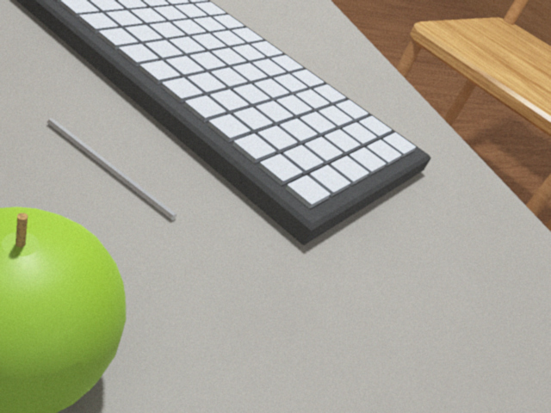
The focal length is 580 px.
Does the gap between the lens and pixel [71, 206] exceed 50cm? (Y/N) N
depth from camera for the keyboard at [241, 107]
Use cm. Depth: 32.7cm.
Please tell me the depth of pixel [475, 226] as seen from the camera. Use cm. 34.4cm or so.
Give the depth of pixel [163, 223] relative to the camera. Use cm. It's 26.1cm away.
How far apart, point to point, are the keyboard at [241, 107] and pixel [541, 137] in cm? Roughly 211.5cm.
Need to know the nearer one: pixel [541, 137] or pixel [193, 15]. It looks like pixel [193, 15] is nearer.
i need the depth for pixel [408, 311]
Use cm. Looks like 27.0cm.
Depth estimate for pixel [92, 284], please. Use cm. Close to 15.8cm.
